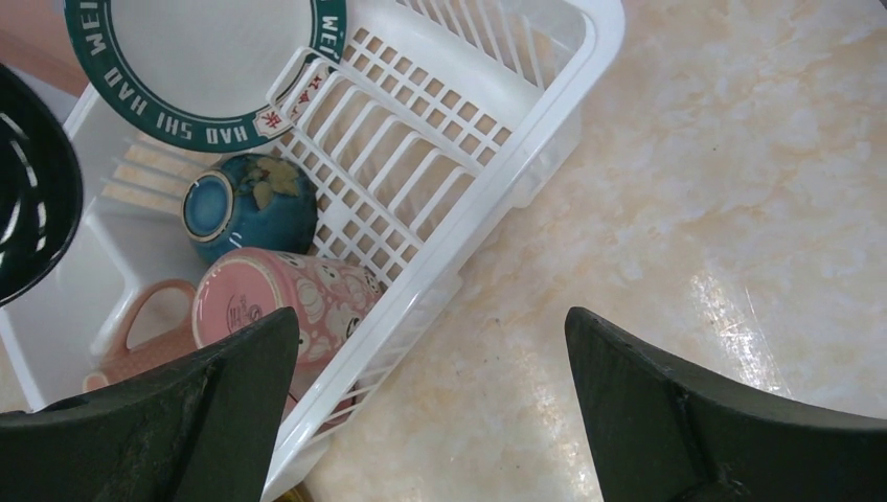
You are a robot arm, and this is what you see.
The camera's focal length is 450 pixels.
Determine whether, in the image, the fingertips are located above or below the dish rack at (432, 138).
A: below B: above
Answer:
A
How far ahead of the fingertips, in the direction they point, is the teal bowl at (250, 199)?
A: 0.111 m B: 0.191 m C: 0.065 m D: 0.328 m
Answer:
B
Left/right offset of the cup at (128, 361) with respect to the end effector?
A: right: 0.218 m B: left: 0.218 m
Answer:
B
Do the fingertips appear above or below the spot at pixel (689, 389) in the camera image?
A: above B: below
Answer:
A
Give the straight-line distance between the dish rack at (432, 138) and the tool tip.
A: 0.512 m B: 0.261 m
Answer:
B
